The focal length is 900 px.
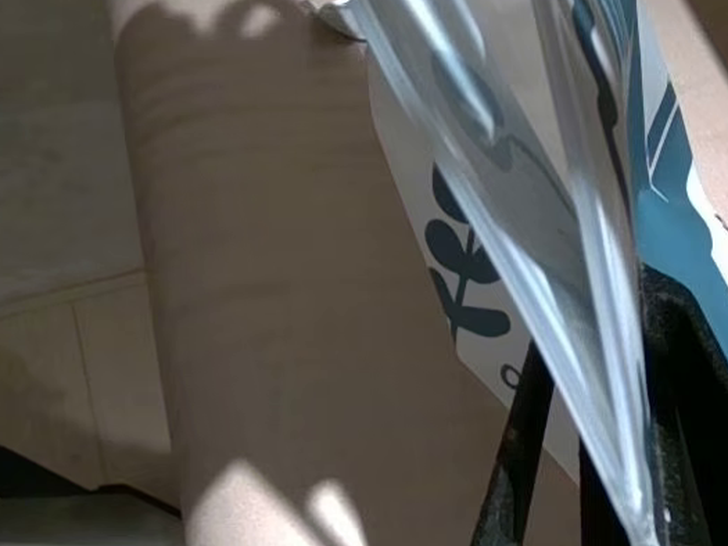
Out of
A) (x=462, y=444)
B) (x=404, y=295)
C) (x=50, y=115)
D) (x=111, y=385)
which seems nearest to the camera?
(x=462, y=444)

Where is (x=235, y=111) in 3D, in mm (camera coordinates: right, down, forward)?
(-40, -53, 311)

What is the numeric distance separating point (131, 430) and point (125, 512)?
0.970ft

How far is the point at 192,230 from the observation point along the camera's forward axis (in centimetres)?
29.1

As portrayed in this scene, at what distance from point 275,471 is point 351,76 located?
0.464 ft

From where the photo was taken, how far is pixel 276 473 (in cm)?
24.4

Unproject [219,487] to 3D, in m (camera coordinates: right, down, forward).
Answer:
(-0.037, 0.057, 0.248)

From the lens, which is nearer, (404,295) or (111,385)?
(404,295)

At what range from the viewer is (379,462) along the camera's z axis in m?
0.242

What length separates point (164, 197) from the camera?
0.993 feet

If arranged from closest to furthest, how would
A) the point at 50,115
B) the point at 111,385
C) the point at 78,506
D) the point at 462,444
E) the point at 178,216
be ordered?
the point at 462,444, the point at 178,216, the point at 78,506, the point at 111,385, the point at 50,115

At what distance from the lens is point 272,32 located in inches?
12.97

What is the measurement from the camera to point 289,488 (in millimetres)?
241

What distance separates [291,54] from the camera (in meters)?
0.323

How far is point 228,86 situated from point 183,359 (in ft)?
0.324

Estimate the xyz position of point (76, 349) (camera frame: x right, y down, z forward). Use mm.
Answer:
(-319, 90, 1104)

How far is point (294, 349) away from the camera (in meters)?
0.263

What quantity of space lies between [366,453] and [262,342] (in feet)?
0.150

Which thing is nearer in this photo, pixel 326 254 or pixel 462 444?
pixel 462 444

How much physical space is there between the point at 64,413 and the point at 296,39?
0.829 m

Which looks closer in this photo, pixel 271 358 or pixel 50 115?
pixel 271 358

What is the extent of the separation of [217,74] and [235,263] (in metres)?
0.077

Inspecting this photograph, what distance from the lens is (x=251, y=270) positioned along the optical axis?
278 millimetres
